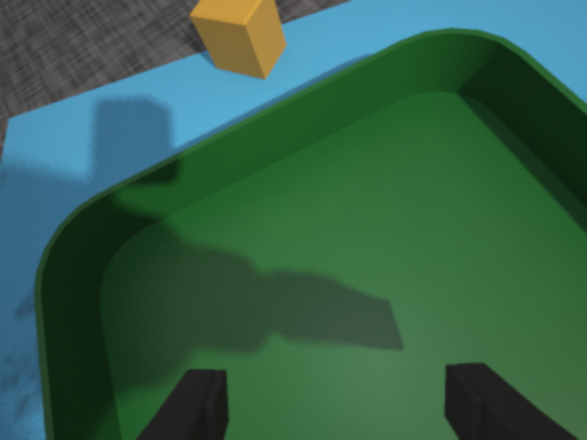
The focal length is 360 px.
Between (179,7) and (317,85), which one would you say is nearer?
(317,85)

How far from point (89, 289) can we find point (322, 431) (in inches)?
4.78

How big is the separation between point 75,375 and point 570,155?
8.20 inches

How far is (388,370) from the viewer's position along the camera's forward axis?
0.450 ft

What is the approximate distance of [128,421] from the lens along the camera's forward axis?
0.150m

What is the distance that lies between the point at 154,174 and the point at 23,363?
4.44 inches

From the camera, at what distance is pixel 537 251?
143 millimetres

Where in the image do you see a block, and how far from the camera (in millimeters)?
(241, 34), 188 millimeters

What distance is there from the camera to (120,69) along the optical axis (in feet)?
0.819

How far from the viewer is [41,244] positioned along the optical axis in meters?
0.201

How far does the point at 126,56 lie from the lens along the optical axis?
25.4 centimetres

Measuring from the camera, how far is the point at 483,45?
150mm

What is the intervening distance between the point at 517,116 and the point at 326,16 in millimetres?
131

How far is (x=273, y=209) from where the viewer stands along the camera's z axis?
175 mm

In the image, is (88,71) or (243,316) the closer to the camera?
(243,316)

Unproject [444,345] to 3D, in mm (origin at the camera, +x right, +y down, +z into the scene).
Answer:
(56, 47, 136)

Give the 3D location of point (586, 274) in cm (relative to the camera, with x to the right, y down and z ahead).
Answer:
(10.9, 2.0, 13.6)

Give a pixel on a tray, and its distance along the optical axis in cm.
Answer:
(337,257), 15.9 cm

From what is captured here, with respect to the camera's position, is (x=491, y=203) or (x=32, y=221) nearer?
(x=491, y=203)
